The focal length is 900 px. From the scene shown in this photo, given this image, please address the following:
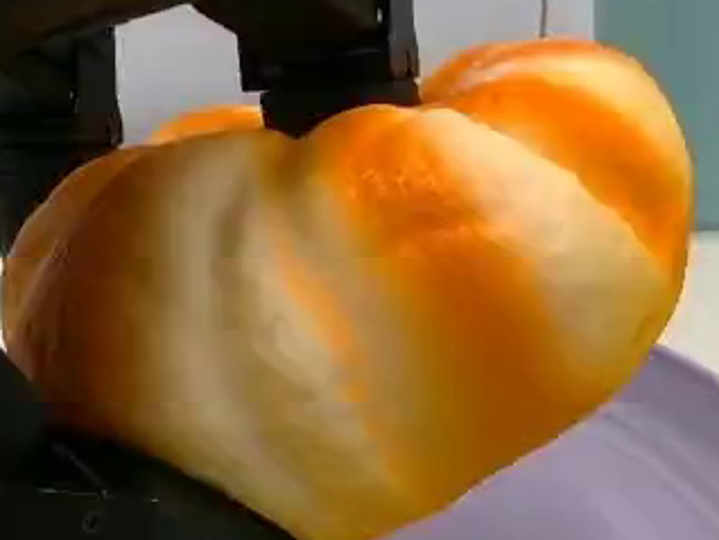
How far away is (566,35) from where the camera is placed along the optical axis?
488 mm

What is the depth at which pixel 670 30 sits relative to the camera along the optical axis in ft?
1.033

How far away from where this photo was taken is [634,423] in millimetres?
243

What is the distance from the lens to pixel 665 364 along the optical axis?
0.801 feet

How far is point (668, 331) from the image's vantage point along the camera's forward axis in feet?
0.994

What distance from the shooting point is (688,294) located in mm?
320

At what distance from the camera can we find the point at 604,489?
0.231 meters

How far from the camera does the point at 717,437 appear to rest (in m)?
0.229

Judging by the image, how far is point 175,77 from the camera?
0.473 m
